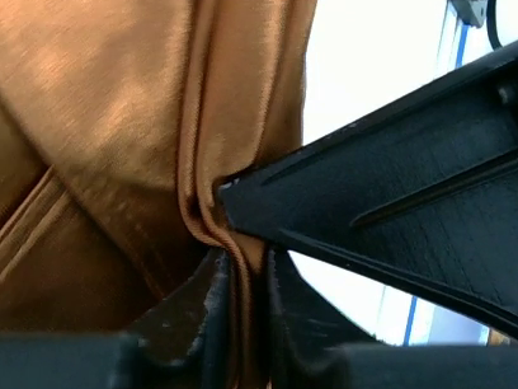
Distance from the fingertips to the napkin at [28, 70]: 8 centimetres.
